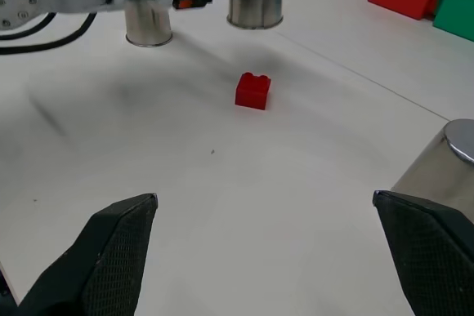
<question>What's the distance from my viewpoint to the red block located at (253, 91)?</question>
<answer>I'd estimate 314 mm.</answer>
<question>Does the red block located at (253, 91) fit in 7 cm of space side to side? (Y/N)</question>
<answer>Y</answer>
